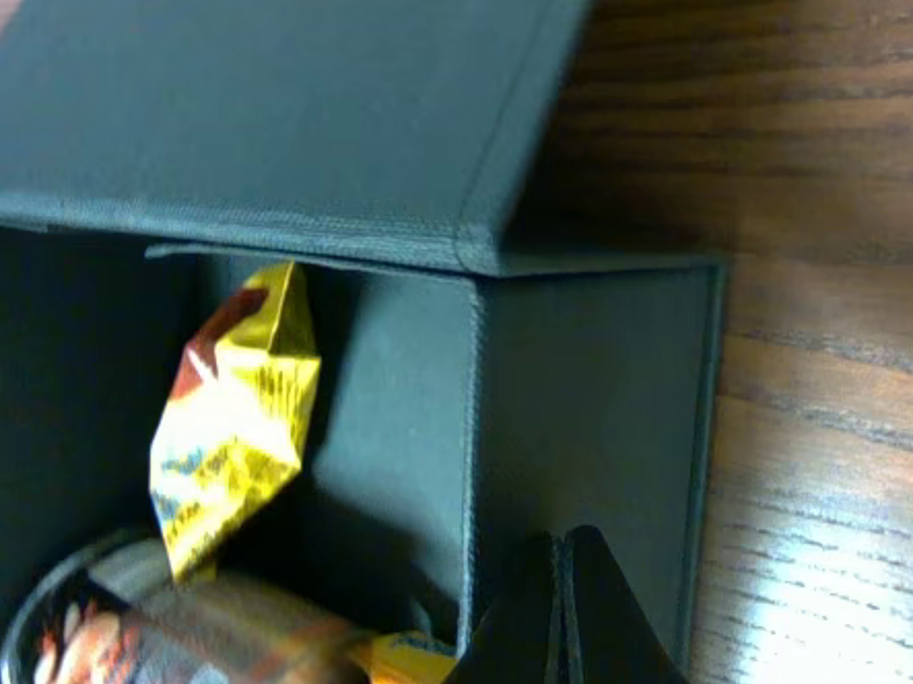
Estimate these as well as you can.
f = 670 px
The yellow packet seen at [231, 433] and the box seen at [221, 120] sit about eleven centimetres from each other.
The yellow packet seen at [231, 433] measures four centimetres across.
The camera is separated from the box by eleven centimetres.
